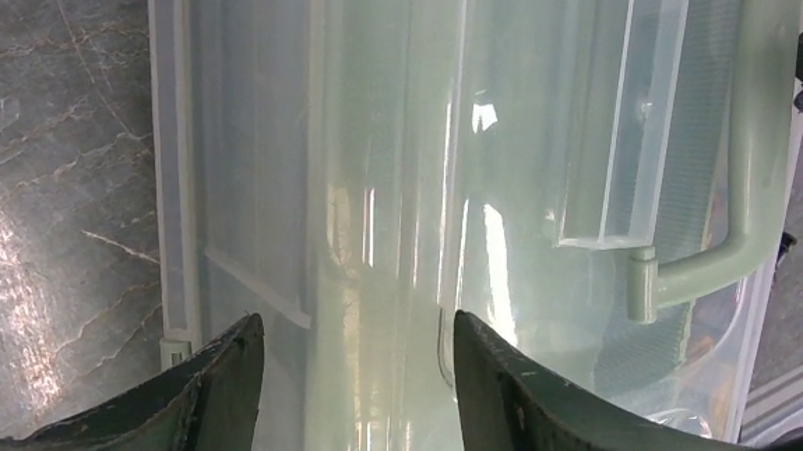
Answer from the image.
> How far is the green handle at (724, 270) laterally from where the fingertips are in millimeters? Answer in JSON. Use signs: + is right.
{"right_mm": 122}
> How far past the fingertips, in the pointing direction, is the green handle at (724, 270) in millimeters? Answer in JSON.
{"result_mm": 31}
